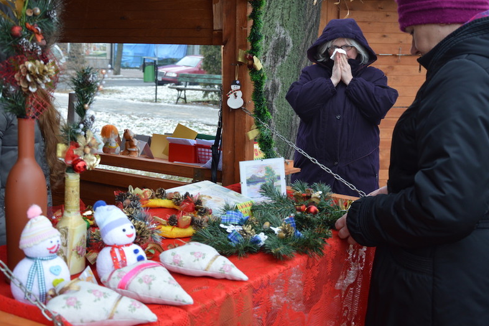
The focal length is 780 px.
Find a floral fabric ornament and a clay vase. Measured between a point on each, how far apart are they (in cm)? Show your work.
Floral fabric ornament: pixel (200, 262), depth ≈ 170.6 cm
Clay vase: pixel (22, 191), depth ≈ 162.2 cm
Offset in the image plane ≈ 40.0 cm
Depth offset = 170.6 − 162.2 = 8.4 cm
Distance = √(offset in the image plane² + depth offset²) = √(40.0² + 8.4²) = 40.9 cm
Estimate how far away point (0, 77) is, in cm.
163.8
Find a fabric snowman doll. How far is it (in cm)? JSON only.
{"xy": [38, 258], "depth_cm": 153.0}
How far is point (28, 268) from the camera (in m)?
1.523
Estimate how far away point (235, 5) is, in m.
2.547
